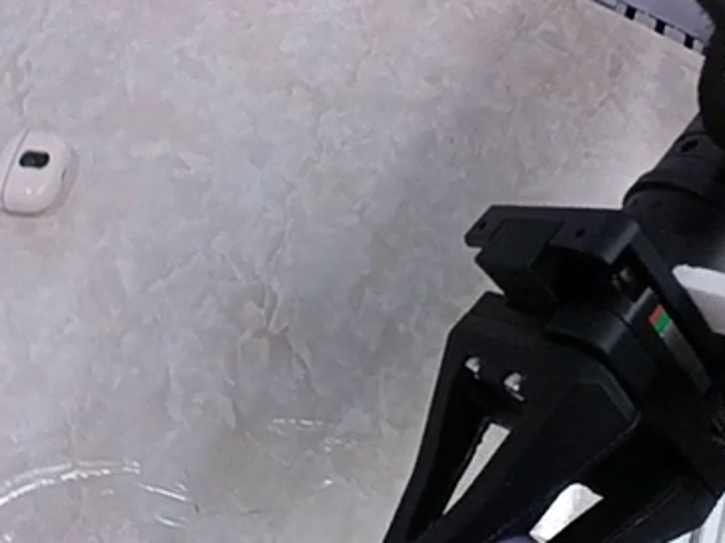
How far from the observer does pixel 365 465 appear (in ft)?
1.12

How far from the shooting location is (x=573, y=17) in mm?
534

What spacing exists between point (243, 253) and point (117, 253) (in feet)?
0.24

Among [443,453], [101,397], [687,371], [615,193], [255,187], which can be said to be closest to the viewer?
[687,371]

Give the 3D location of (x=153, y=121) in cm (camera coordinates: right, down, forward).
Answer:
(-13.4, -9.6, 43.3)

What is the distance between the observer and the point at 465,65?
1.595 feet

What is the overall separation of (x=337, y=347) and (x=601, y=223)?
23.8 centimetres

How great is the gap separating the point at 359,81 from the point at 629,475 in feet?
1.17

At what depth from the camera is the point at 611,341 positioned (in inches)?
5.68

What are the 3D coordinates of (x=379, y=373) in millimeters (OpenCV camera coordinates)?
(9, 53, 366)

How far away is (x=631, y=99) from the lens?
0.49 metres

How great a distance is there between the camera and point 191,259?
15.26 inches

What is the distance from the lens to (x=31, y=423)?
33.3cm

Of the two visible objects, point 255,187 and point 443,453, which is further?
point 255,187

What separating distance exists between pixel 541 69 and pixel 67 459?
0.40 meters

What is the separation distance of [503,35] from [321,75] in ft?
0.48

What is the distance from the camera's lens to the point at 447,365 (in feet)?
0.64

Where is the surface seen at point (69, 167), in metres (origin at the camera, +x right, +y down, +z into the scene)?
(-0.181, -0.066, 0.410)

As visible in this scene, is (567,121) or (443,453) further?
(567,121)

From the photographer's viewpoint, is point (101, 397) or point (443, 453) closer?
point (443, 453)

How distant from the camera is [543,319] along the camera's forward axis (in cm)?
17.1

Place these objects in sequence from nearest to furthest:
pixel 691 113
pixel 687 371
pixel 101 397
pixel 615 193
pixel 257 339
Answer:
pixel 687 371 < pixel 101 397 < pixel 257 339 < pixel 615 193 < pixel 691 113

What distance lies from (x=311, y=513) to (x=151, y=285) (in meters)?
0.15
